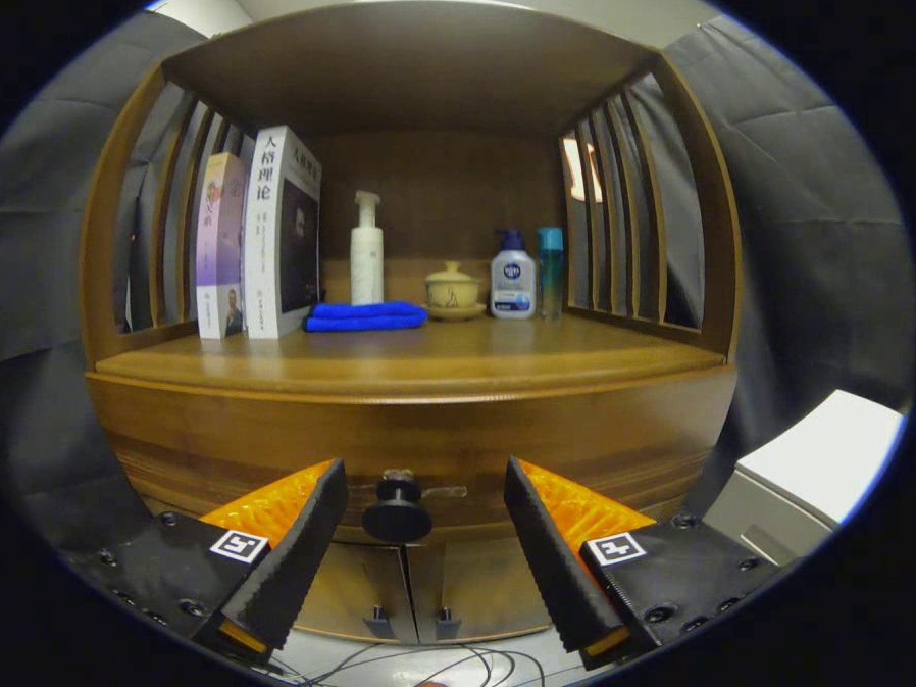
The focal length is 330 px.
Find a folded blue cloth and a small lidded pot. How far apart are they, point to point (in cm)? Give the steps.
Folded blue cloth: pixel (366, 311), depth ≈ 35.7 cm
Small lidded pot: pixel (452, 289), depth ≈ 40.5 cm
Offset in the image plane ≈ 10.2 cm
Depth offset = 40.5 − 35.7 = 4.8 cm
Distance = √(offset in the image plane² + depth offset²) = √(10.2² + 4.8²) = 11.3 cm
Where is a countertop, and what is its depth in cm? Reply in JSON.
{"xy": [408, 359], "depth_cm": 23.0}
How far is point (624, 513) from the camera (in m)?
0.09
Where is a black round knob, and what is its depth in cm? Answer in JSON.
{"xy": [397, 516], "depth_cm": 13.8}
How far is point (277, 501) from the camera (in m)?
0.10
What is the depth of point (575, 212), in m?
0.48
